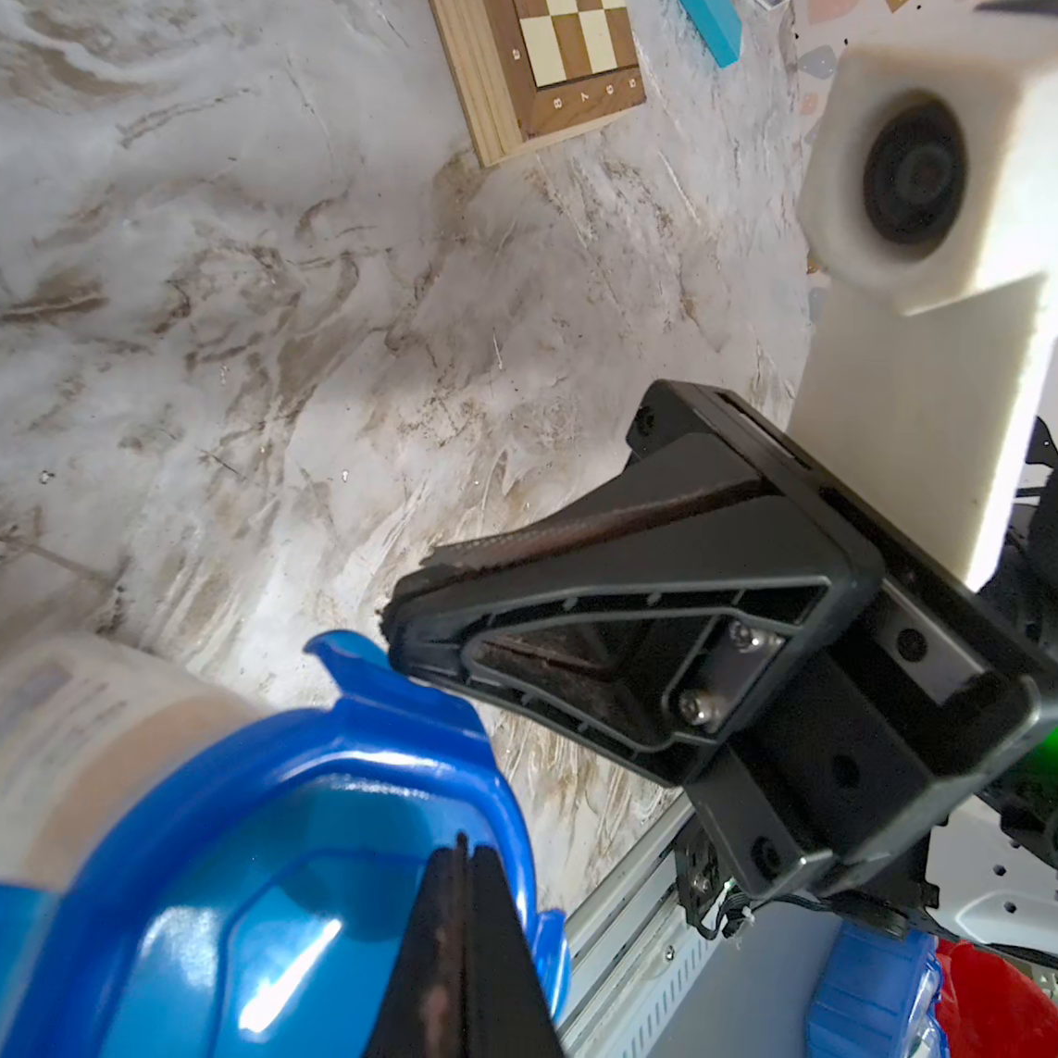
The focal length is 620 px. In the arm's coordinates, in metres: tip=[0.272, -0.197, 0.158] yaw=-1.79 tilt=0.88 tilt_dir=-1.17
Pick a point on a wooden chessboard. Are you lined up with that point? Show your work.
Wooden chessboard: at (529, 6)
Going straight down, the gripper lands at: (147, 694)
Gap right in the image: about 0.148 m
Gap up in the image: about 0.265 m
Image right, in the arm's axes = (cos(yaw), sin(yaw)) = (cos(-1.79), sin(-1.79)) = (-0.217, -0.976)
Image up, in the arm's axes = (-sin(yaw), cos(yaw)) = (0.976, -0.217)
Move = gap right * image right + gap up * image up = 0.148 * (-0.217, -0.976) + 0.265 * (0.976, -0.217) = (0.227, -0.202) m
Goal = tip + move = (0.272, -0.197) + (0.227, -0.202) = (0.499, -0.399) m
Length of the move = sqrt(0.227^2 + (-0.202)^2) = 0.304 m
Lined up (within 0.02 m)? 0.304 >= 0.02, so no
